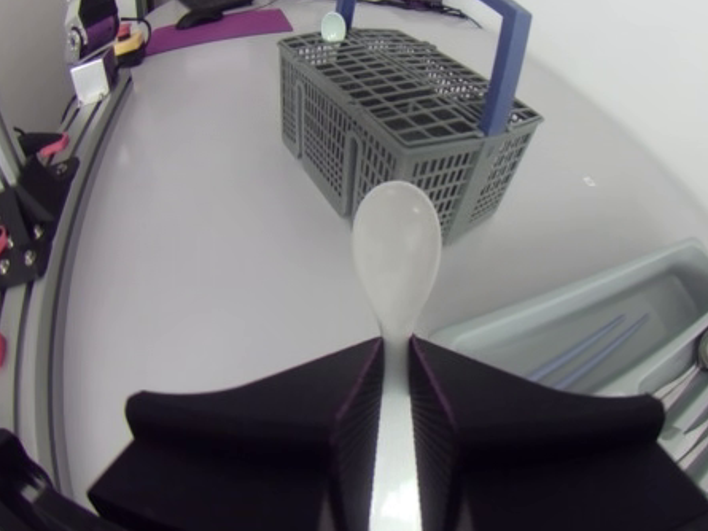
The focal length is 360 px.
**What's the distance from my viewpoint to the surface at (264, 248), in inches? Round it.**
12 inches.

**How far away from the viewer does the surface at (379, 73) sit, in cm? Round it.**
27 centimeters.

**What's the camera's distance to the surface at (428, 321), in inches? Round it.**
11 inches.

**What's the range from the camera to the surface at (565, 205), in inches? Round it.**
14 inches.

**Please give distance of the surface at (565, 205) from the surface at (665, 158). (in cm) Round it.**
37 centimeters.

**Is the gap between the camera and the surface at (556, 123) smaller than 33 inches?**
Yes.

